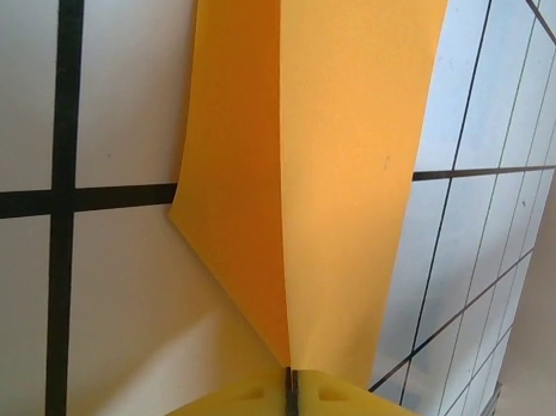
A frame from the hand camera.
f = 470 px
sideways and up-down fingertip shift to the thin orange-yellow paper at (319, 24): 0.7cm right, 6.4cm up.
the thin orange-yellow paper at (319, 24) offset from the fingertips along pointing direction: 5.2cm.
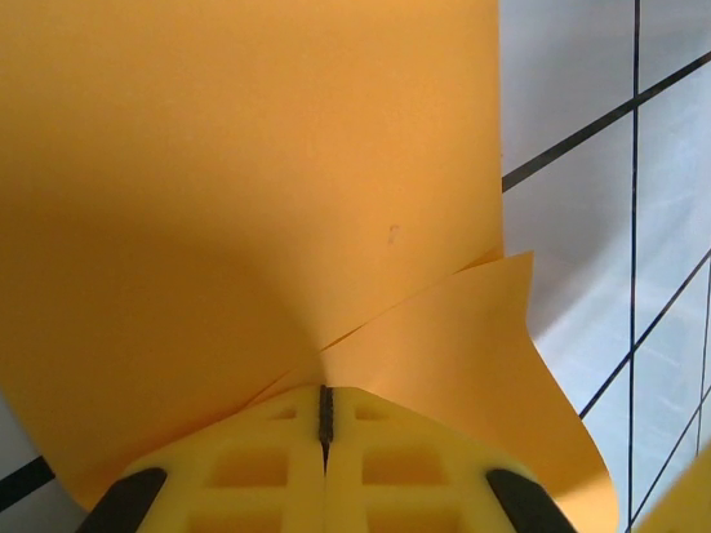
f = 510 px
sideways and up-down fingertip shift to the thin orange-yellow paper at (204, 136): 1.7cm left, 5.2cm up.
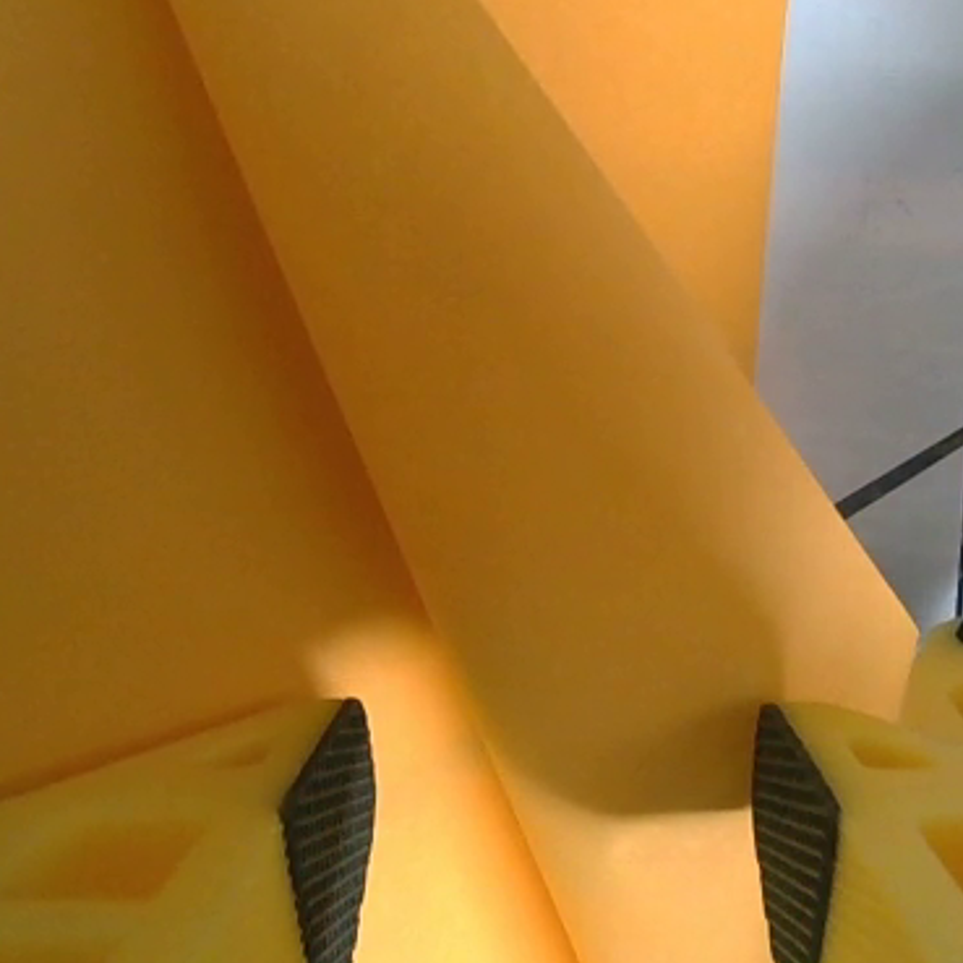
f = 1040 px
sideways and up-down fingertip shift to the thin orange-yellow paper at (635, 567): 0.6cm right, 1.9cm up.
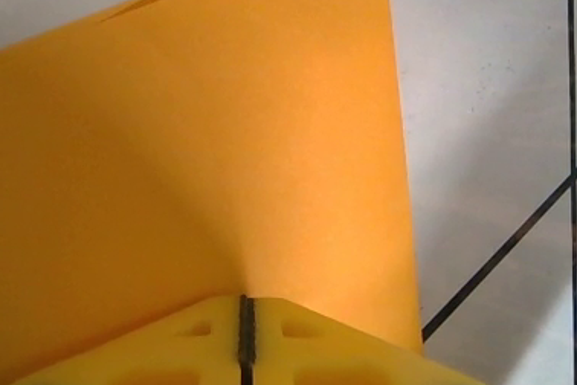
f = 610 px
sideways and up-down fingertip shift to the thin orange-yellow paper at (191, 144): 0.8cm left, 3.1cm up.
